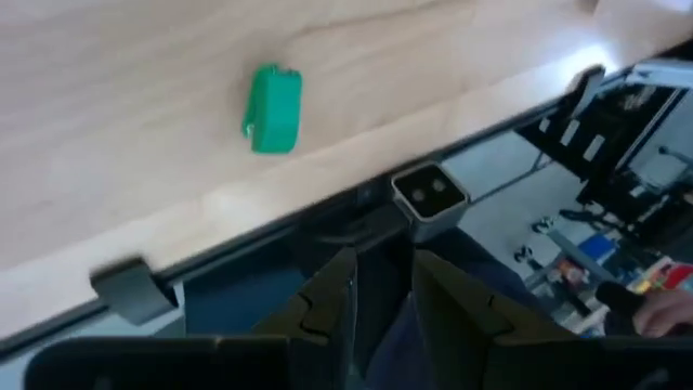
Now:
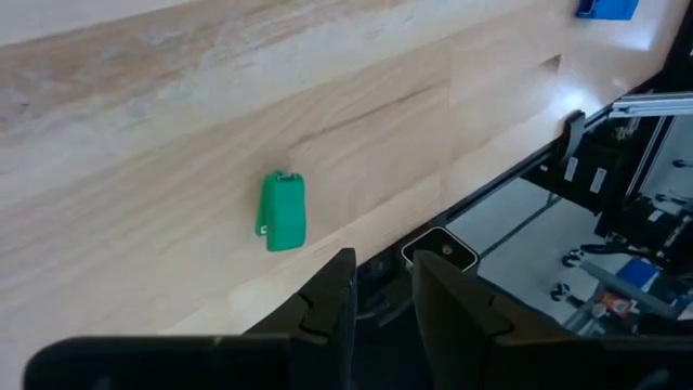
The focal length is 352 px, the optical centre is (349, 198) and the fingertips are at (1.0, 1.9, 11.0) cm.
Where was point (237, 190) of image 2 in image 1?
[228, 75]
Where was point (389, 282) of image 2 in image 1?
[373, 209]
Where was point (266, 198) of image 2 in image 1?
[257, 93]
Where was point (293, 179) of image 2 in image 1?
[291, 75]
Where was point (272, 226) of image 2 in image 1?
[261, 126]
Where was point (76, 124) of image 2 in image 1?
out of view
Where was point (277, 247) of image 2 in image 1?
[263, 150]
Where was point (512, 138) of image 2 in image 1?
[525, 82]
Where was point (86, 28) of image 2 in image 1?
out of view
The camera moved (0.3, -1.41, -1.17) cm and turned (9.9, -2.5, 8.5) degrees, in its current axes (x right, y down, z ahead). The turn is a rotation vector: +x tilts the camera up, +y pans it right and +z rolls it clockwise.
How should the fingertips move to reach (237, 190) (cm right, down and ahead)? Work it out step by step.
Match in image 1: (228, 75)
Lens distortion: small
Without the rotation = (228, 75) rotated by (-9.9, 2.5, -8.5) degrees = (238, 158)
Disparity in y = 158 - 190 = -32 px
Pixels from centre = 158 - 198 = -40 px
Depth = (focal length * move down - pixels from centre * move ahead) / disparity = (352 * (-1.41) - (-40) * (-1.17)) / (-32) = (-496.32 - 46.8) / (-32) = -543.12 / (-32) = 17.0 cm
Right of the camera = (x - centre x) * depth / focal length = (237 - 349) * 17.0 / 352 = -5.4 cm
Down from the camera = (y - centre y) * depth / focal length = (190 - 198) * 17.0 / 352 = -0.4 cm
From the fingertips = (right, down, depth) - fingertips = (-5.4, -0.4, 17.0) - (1.0, 1.9, 11.0) = (-6.4, -2.3, 6.0) cm
If I closed now, would that point be between the fingertips? no
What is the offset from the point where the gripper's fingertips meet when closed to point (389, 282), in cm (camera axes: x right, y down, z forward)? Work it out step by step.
Match in image 1: (373, 209)
Lens distortion: small
Without the rotation = (373, 209) rotated by (-9.9, 2.5, -8.5) degrees = (395, 266)
Disparity in y = 266 - 282 = -16 px
Pixels from centre = 266 - 198 = 68 px
Depth = (focal length * move down - pixels from centre * move ahead) / disparity = (352 * (-1.41) - 68 * (-1.17)) / (-16) = (-496.32 - (-79.56)) / (-16) = -416.76 / (-16) = 26.0 cm
Right of the camera = (x - centre x) * depth / focal length = (389 - 349) * 26.0 / 352 = 3.0 cm
Down from the camera = (y - centre y) * depth / focal length = (282 - 198) * 26.0 / 352 = 6.2 cm
From the fingertips = (right, down, depth) - fingertips = (3.0, 6.2, 26.0) - (1.0, 1.9, 11.0) = (2.0, 4.3, 15.0) cm
If I closed now, would that point be between the fingertips? no
